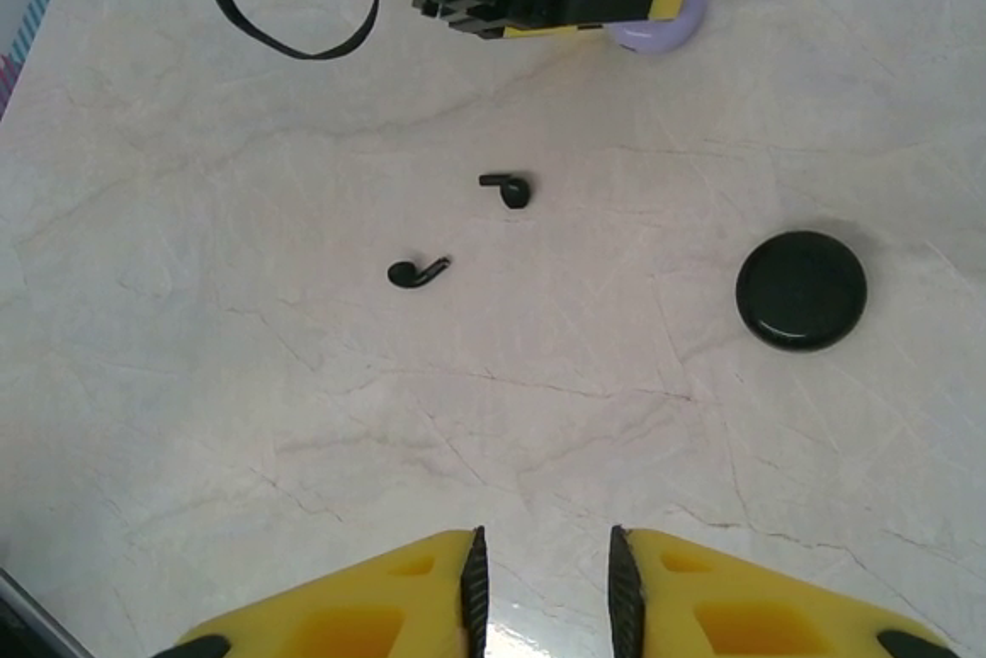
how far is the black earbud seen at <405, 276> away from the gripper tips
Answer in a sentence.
From the fingertips, the distance to the black earbud seen at <405, 276> comes to 27.4cm.
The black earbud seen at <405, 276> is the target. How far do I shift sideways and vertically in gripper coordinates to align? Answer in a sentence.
To center the black earbud seen at <405, 276> on the tool axis, the gripper moves 7.1cm left and 6.6cm down.
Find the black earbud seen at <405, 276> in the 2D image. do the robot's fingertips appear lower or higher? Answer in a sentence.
In the 2D image, the robot's fingertips appear lower than the black earbud seen at <405, 276>.
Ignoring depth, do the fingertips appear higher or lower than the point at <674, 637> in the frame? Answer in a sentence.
In the frame, the fingertips appear higher than the point at <674, 637>.
